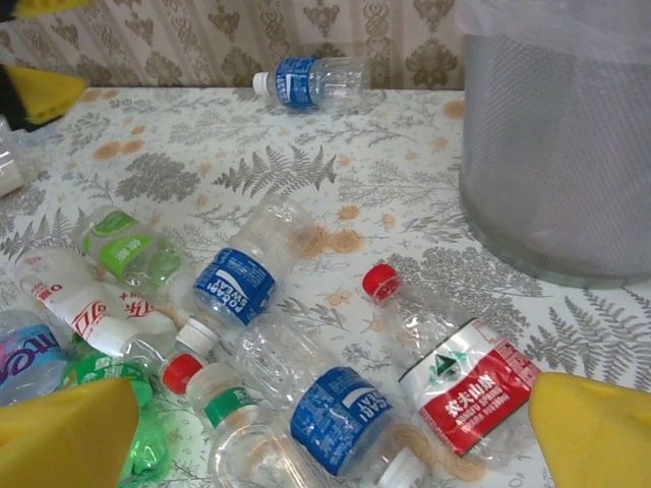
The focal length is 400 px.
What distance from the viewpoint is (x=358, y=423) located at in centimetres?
25.2

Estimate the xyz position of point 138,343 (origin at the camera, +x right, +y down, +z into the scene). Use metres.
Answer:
(-0.154, 0.081, 0.320)

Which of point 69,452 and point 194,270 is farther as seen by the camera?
point 194,270

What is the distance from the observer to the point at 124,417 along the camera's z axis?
0.292 ft

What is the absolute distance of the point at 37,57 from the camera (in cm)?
68.2

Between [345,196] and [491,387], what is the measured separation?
0.253 meters

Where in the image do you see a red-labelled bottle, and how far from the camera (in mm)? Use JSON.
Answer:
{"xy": [463, 378], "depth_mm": 282}

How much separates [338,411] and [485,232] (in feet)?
0.726

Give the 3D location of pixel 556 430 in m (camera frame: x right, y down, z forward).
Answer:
(0.049, 0.040, 0.084)

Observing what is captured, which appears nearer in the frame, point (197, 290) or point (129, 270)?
point (197, 290)

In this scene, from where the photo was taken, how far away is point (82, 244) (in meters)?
0.406

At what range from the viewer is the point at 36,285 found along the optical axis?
36.7 centimetres

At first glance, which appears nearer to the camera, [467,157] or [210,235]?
[467,157]

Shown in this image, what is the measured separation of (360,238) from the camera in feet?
1.362

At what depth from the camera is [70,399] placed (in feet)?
0.259

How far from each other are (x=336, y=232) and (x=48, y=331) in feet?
0.956

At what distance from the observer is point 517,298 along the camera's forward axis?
350 millimetres

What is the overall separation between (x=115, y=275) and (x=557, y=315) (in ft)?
1.330
